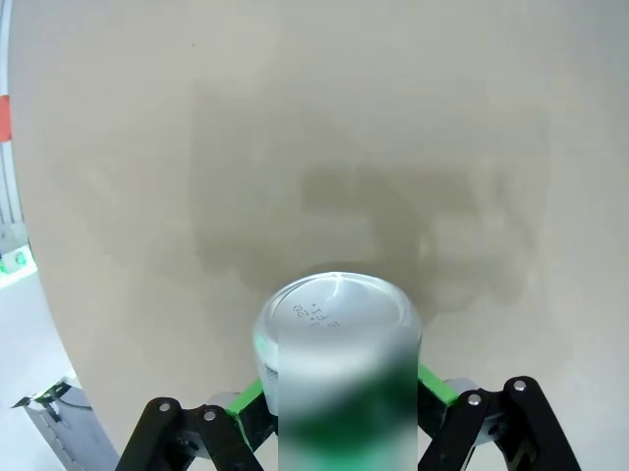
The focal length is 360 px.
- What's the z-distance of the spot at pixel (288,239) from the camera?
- I'd say 12.8 cm.
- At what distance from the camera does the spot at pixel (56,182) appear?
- About 14.1 cm from the camera.
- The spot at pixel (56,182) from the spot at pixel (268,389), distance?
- I get 14.0 cm.
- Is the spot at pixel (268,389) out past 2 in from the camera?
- yes
